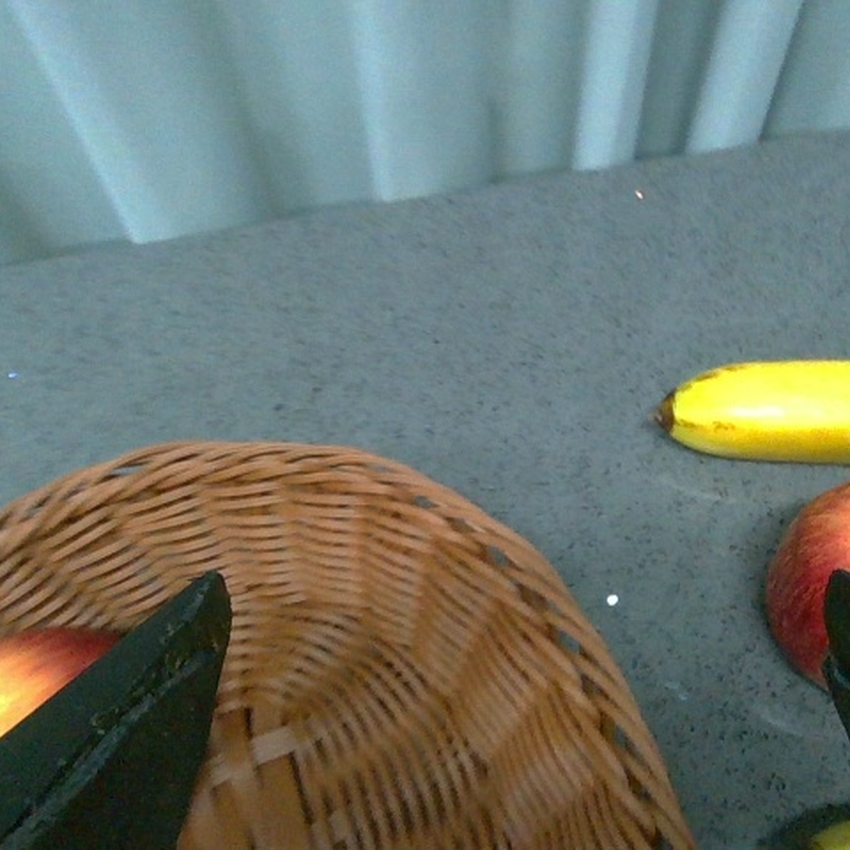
In the frame, are the jaws right or left of the brown wicker basket at (422, 691)?
Answer: right
In this image, which way should the gripper move vertically to get farther from the brown wicker basket at (422, 691)? Answer up or down.
Answer: up
Would going 2 in forward leave the gripper's fingertips short of the brown wicker basket at (422, 691)? Yes or no?
Answer: yes
